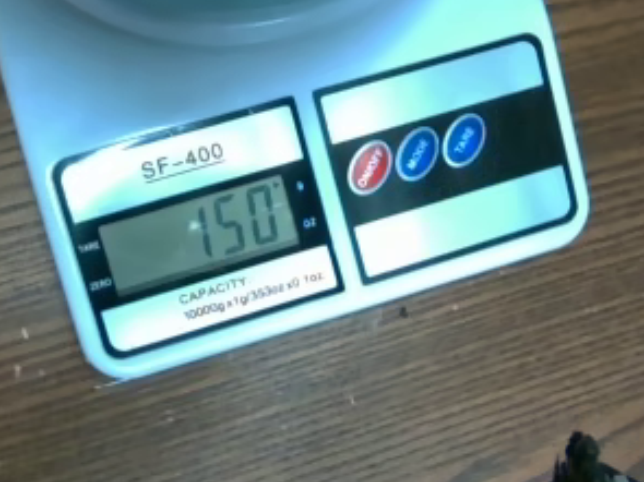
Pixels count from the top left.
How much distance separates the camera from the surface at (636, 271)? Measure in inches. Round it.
I'd say 9 inches.
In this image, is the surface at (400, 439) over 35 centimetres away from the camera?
Nope
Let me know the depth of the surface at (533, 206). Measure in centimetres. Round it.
Close to 22 centimetres.
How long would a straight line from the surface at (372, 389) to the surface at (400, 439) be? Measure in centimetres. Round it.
They're about 2 centimetres apart.
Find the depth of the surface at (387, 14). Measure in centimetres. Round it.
20 centimetres or so.
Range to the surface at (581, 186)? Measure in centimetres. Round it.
The depth is 22 centimetres.
